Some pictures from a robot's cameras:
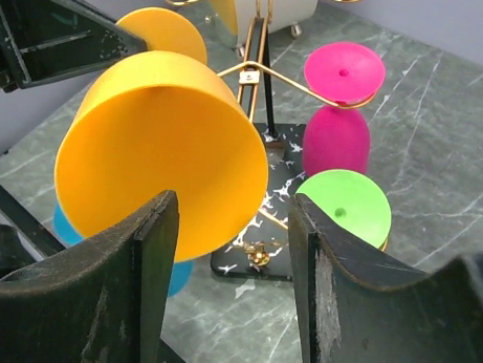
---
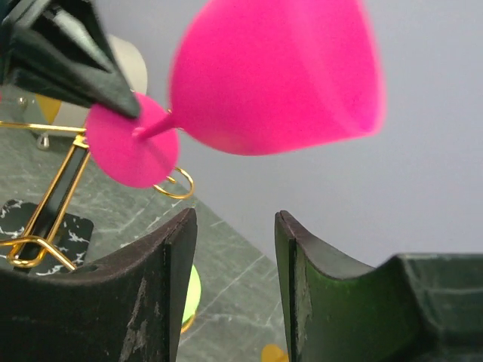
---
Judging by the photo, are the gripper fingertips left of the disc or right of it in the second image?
Right

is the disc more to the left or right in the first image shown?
Right

